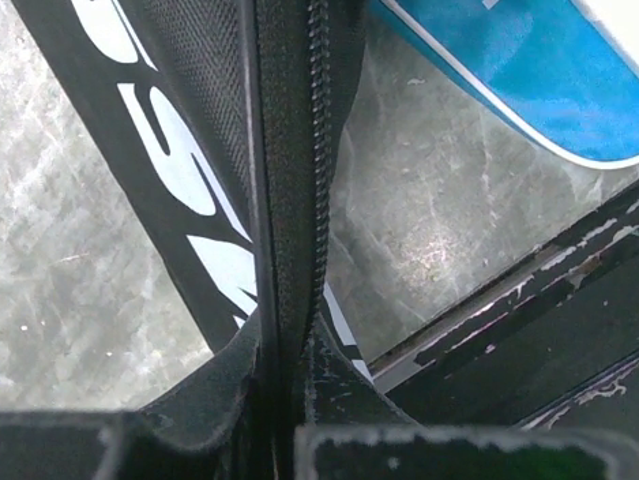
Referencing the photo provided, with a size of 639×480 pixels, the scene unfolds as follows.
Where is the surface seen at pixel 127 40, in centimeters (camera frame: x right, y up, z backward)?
(-7.4, 7.6, -22.4)

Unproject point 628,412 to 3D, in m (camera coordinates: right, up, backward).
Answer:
(0.142, -0.079, -0.268)

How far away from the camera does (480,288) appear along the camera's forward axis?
0.263m

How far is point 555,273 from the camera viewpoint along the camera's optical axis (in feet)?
0.843

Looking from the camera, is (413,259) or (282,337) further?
(413,259)

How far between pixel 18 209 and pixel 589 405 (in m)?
0.279

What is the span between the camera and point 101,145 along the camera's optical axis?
258mm

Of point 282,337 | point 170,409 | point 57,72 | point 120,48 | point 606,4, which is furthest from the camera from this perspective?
point 57,72

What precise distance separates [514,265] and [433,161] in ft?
0.192

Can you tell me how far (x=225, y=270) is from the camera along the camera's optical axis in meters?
0.254

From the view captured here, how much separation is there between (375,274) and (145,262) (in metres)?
0.107

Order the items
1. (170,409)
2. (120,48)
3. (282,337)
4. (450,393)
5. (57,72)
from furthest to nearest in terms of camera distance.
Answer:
(450,393) → (57,72) → (120,48) → (282,337) → (170,409)

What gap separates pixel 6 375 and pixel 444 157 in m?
0.244

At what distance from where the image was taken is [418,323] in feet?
0.888

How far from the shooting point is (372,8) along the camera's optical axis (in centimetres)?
22.4

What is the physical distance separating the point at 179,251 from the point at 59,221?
0.060 meters

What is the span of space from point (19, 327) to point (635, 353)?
0.960 feet

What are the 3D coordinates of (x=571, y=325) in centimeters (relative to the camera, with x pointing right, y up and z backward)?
(11.3, -3.8, -26.3)

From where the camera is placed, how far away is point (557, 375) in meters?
0.270

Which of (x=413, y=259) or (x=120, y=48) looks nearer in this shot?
(x=120, y=48)

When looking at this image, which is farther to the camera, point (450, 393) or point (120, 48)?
point (450, 393)

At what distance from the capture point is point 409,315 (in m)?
0.270

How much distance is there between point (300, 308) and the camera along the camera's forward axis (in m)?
0.104
